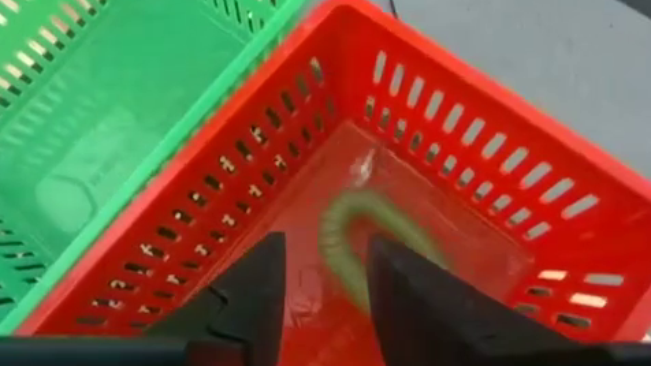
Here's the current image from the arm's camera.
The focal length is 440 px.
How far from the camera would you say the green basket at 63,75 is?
8 inches.
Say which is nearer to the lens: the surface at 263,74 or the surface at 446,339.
The surface at 446,339.
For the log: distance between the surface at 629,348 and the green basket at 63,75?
9 inches.
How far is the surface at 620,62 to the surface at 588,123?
8 inches.
